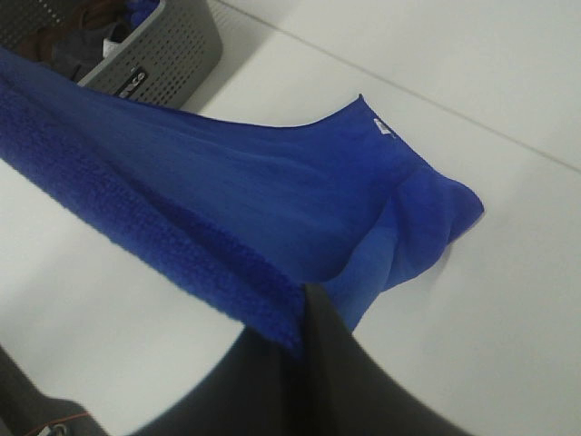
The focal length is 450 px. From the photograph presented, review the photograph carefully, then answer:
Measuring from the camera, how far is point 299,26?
2.273 ft

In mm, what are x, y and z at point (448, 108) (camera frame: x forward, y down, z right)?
(591, -121, 204)

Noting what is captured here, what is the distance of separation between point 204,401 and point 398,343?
0.46m

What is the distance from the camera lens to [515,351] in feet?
1.54

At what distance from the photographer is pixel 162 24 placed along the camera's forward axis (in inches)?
21.84

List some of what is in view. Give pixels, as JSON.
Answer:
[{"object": "towel", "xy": [273, 201]}]

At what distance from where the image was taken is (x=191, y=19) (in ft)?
1.93

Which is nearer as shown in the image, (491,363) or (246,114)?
(491,363)

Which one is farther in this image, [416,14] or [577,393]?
[416,14]

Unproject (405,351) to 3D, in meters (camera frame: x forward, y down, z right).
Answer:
(0.486, 0.158, 0.122)

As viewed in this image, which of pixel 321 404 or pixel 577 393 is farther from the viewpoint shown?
pixel 577 393

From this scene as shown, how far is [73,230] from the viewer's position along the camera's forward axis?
0.61m

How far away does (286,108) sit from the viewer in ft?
2.09

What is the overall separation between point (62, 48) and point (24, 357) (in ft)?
1.44

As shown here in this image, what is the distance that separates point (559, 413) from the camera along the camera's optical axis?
0.44 m

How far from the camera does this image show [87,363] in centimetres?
53.8

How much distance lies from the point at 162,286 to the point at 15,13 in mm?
485

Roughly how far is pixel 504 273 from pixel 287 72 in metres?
0.39
